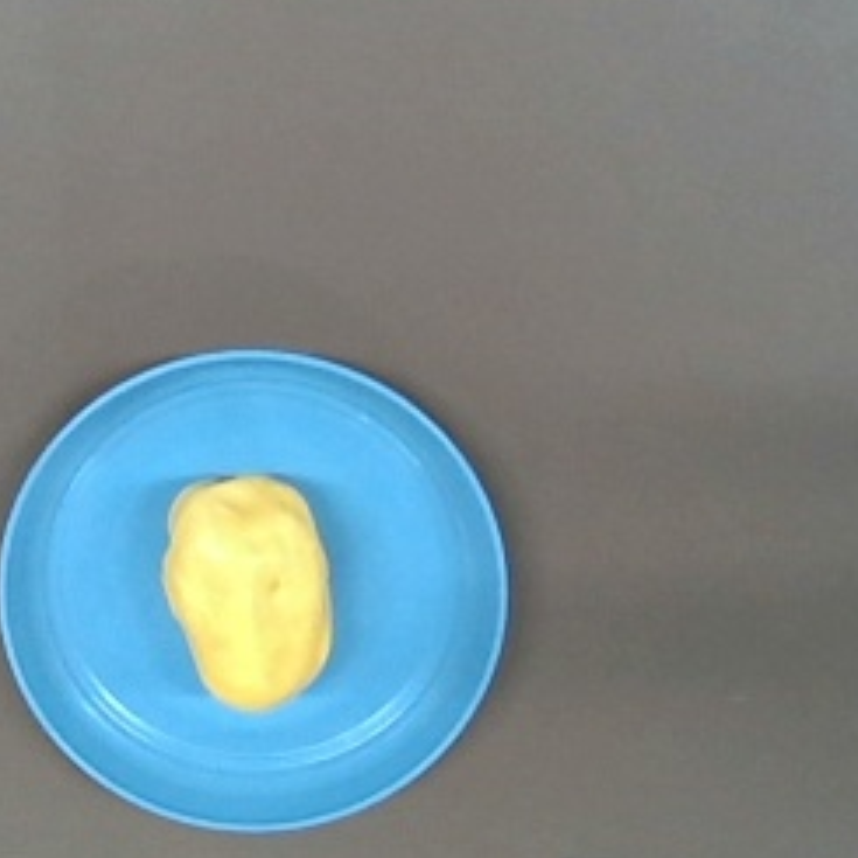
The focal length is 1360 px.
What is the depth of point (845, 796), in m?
0.563
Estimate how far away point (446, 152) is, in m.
0.511
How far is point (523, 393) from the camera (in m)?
0.530
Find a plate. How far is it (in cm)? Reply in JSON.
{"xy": [414, 677], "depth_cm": 54.6}
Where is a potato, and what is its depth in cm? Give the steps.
Location: (253, 586)
Opposite edges: (220, 481), (283, 703)
Size in pixels = √((283 − 220)² + (703 − 481)²) = 231 px
Physical size ≈ 8.6 cm
Distance from the camera = focal length × physical size / size in pixels = 1360 × 8.6 / 231 = 50.6 cm
